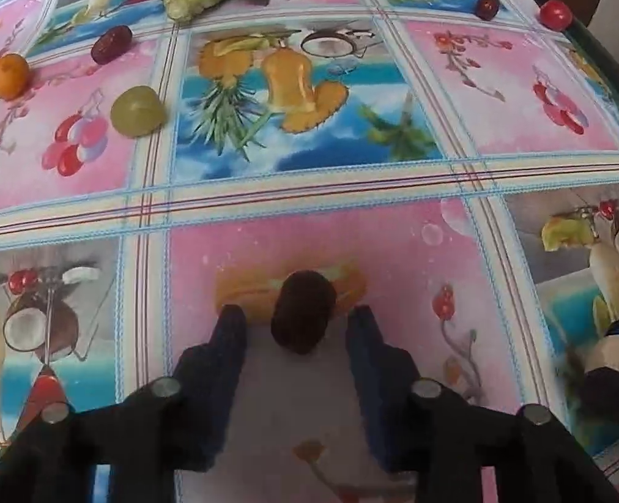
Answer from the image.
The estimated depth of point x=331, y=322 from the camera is 130 millimeters.
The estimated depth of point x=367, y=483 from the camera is 106 millimeters.
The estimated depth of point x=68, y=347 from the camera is 119 millimeters.
